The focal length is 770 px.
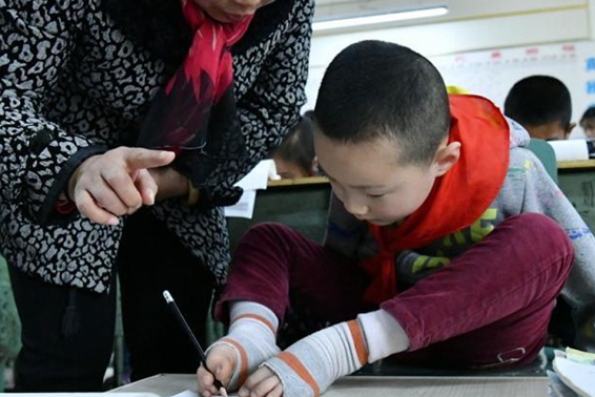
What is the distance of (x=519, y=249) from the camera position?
95 cm

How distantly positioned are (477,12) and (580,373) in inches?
238

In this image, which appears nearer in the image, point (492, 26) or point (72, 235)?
point (72, 235)

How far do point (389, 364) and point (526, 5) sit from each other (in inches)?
222

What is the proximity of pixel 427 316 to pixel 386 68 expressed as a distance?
1.11 feet

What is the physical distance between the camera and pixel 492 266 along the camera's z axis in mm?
940

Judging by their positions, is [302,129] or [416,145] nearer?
[416,145]

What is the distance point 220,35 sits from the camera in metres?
1.05

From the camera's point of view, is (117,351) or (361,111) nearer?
(361,111)

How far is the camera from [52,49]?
97 centimetres

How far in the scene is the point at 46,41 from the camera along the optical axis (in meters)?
0.97

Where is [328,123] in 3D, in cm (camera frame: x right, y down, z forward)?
(4, -10, 103)

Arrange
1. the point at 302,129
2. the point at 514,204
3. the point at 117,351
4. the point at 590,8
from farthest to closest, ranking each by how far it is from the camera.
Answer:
the point at 590,8 → the point at 302,129 → the point at 117,351 → the point at 514,204

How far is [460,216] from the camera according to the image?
3.61ft

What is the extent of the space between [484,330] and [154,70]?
577 millimetres

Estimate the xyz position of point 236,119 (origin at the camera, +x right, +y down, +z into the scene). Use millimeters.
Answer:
(-92, -119, 1151)

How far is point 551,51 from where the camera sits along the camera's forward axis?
617cm

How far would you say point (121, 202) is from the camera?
763 mm

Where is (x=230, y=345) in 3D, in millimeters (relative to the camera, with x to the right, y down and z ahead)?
(-79, 174, 913)

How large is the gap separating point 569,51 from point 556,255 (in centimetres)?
561

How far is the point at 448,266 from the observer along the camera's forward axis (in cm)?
96

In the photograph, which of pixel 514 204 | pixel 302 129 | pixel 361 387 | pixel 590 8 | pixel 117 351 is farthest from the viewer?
pixel 590 8

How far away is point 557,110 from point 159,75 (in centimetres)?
203
